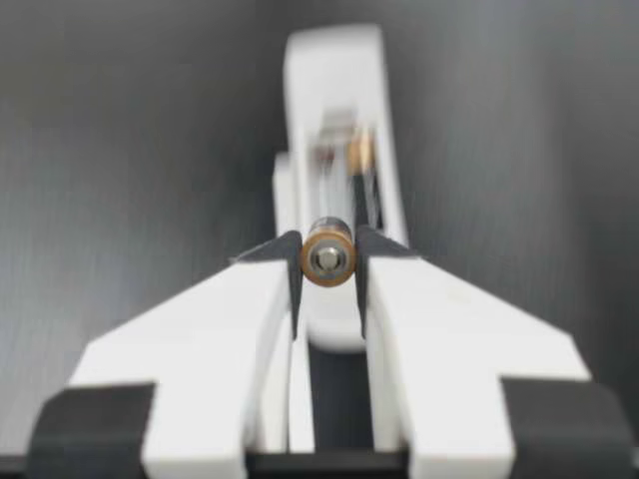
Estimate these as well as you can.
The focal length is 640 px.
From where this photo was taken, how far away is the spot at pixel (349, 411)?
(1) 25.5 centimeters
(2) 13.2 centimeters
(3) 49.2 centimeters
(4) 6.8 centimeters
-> 1
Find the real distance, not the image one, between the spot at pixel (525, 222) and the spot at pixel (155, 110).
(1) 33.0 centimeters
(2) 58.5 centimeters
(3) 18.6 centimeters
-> 3
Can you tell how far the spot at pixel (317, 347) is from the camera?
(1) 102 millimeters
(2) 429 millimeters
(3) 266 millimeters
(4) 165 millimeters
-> 3
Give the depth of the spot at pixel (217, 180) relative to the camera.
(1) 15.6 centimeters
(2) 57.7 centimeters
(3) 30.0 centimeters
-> 3
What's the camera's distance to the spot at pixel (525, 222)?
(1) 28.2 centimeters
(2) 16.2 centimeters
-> 1
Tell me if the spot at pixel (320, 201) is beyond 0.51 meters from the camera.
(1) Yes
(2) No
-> 2
